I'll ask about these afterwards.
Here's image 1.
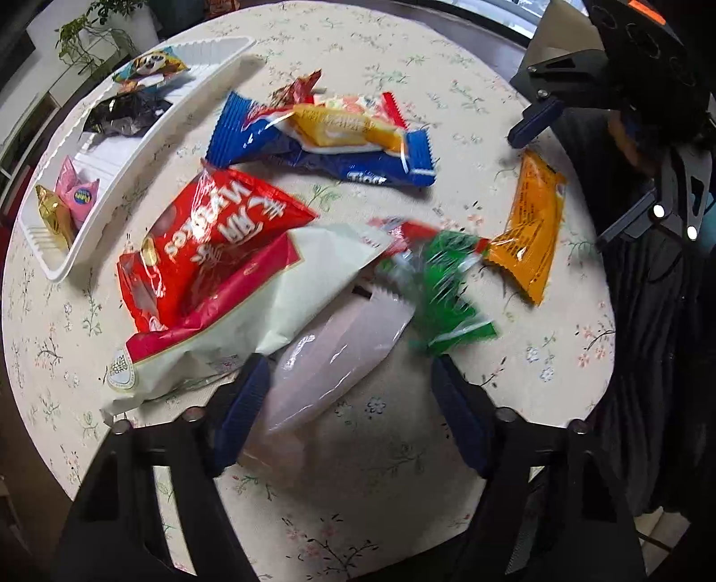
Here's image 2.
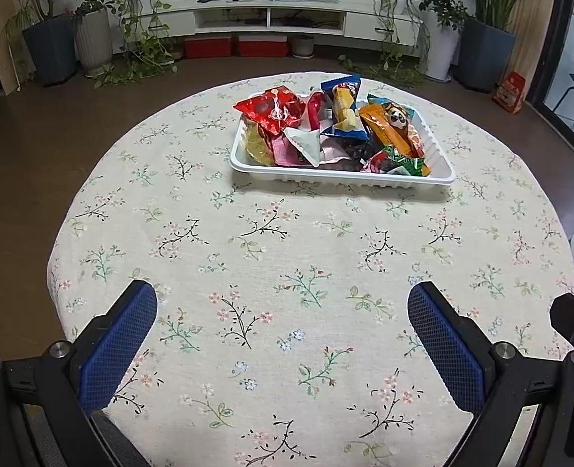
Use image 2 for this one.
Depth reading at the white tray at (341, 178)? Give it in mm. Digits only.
336
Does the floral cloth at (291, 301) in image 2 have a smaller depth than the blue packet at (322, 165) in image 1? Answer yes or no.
no
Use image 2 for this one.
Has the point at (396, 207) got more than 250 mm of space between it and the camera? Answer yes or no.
yes
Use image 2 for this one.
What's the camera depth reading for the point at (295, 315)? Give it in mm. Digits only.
234
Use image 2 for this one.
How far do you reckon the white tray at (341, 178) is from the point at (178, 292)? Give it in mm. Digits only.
209
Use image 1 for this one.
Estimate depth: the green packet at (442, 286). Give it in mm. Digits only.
111
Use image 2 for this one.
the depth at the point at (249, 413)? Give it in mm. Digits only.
183
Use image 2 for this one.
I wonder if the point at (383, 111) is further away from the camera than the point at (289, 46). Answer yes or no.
no
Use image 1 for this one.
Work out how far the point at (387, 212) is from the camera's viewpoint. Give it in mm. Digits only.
135
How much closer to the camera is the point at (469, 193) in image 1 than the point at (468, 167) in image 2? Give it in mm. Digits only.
234
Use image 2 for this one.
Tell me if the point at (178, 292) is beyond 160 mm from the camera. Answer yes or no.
yes
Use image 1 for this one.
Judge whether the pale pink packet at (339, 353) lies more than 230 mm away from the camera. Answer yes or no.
no
